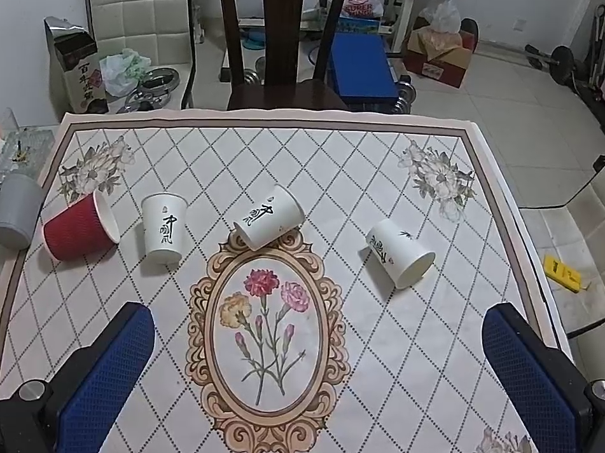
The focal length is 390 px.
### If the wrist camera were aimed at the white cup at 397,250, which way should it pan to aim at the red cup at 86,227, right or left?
left

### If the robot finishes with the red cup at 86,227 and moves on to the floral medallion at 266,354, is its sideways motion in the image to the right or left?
right

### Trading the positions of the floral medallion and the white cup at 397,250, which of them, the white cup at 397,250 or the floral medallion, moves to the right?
the floral medallion

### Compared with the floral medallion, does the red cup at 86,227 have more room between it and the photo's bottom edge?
yes

